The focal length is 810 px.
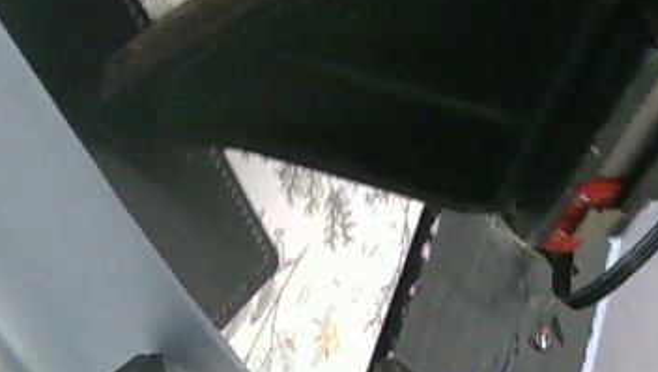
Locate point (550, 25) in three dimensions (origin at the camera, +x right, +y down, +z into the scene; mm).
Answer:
(36, -26, 136)

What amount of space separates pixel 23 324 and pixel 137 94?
55 mm

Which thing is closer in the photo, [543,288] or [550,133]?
[550,133]

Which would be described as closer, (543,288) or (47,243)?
(47,243)

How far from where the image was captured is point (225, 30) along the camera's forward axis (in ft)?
0.466

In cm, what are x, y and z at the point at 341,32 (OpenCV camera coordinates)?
(0.2, -2.6, 14.2)

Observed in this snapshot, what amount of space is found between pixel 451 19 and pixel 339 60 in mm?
21

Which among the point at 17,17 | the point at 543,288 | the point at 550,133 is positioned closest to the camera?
the point at 550,133

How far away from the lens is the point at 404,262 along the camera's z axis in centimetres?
26.7

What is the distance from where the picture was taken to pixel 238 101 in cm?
15.3

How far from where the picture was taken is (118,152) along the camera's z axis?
0.611 feet

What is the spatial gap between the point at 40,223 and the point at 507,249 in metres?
0.201

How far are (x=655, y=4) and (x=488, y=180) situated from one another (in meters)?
0.045

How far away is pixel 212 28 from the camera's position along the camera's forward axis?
0.468 feet

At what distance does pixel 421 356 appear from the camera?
26.6 centimetres

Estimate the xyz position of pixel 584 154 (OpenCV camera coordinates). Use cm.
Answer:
(4.3, -0.5, 13.9)

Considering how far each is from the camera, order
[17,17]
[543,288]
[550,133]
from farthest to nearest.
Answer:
1. [543,288]
2. [17,17]
3. [550,133]

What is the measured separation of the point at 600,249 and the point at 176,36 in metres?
0.267

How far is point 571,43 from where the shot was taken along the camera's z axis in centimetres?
13.6

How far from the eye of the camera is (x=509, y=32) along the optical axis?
139mm

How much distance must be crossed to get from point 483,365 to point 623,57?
18.4 centimetres

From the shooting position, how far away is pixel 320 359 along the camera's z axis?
23.3cm
